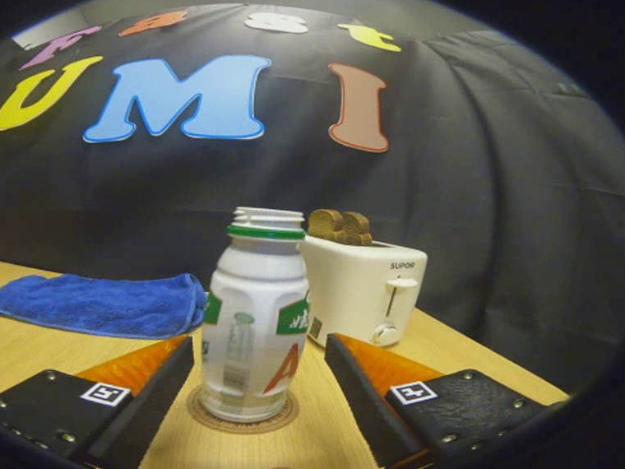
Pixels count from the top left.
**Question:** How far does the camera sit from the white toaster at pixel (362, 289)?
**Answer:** 25.3 centimetres or so.

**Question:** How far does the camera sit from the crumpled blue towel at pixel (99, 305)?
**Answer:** 19.6 centimetres or so.

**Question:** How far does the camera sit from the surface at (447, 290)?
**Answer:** 56.1 centimetres or so.

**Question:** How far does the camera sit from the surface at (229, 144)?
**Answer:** 37.5 centimetres or so.

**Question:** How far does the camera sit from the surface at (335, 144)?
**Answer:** 44.1 centimetres or so.

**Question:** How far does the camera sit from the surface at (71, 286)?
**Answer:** 21.3 centimetres or so.

